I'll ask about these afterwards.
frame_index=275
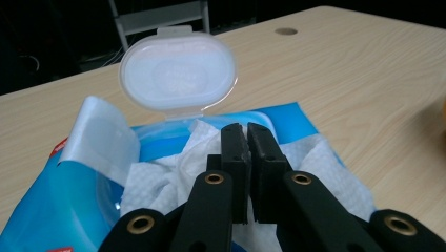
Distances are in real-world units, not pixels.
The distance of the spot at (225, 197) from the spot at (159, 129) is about 4.3 in.
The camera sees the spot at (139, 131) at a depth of 6.4 in.
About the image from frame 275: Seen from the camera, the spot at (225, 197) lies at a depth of 2.5 in.
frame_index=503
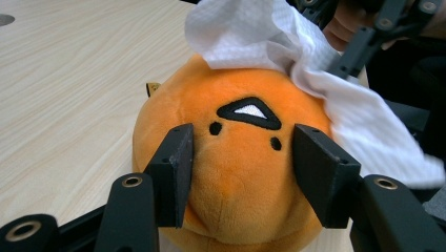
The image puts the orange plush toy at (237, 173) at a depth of 3.2 in.
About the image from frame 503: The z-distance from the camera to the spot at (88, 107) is 8.5 in.
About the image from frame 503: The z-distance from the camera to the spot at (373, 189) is 2.2 in.
